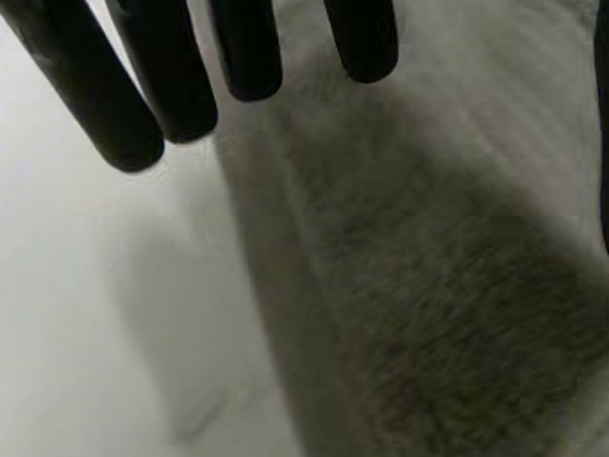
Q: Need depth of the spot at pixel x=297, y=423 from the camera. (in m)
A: 0.145
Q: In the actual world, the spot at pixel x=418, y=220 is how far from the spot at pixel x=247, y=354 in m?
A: 0.050
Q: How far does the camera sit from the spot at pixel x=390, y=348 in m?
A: 0.146
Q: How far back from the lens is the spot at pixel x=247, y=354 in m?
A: 0.160
